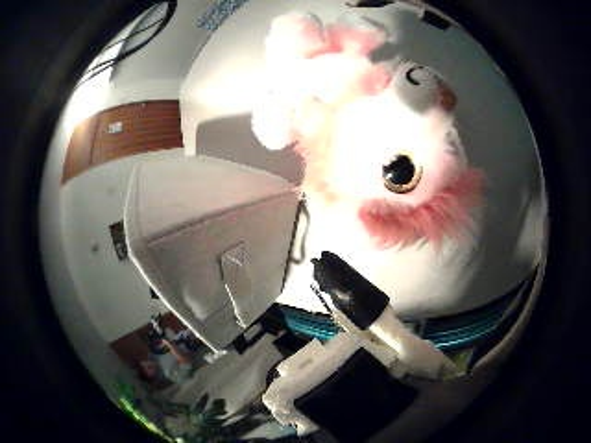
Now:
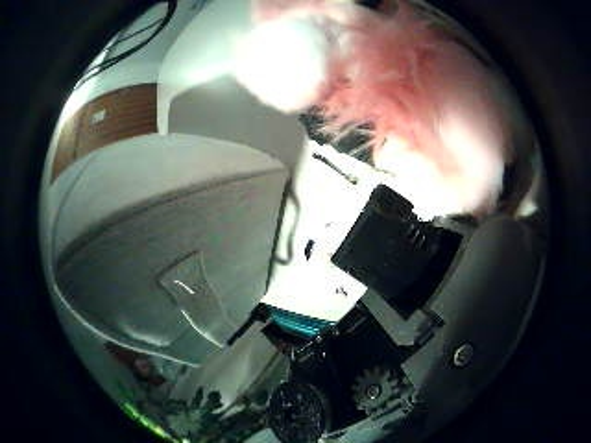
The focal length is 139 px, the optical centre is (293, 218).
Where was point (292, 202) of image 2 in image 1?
[304, 213]
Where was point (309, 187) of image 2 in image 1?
[316, 202]
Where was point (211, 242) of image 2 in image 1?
[252, 237]
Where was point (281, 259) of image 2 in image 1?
[296, 259]
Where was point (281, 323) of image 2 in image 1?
[296, 329]
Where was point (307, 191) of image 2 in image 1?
[314, 205]
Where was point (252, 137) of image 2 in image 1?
[274, 166]
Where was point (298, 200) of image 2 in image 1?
[308, 212]
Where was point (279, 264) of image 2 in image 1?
[294, 264]
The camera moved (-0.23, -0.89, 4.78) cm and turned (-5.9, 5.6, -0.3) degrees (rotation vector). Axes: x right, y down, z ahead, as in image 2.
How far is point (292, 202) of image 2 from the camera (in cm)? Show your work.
Same point in image 1: (304, 213)
Lens distortion: small
Corrected for the turn = (304, 213) rotated by (5.9, -5.6, 0.3) degrees = (290, 199)
Parallax in y = 199 - 202 = -3 px, too small to triangulate
Estimated depth ≈ 12.8 cm
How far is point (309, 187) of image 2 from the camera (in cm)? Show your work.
Same point in image 1: (316, 202)
Lens distortion: small
Corrected for the turn = (316, 202) rotated by (5.9, -5.6, 0.3) degrees = (303, 188)
Parallax in x = 303 - 309 = -6 px, too small to triangulate
Estimated depth ≈ 11.4 cm
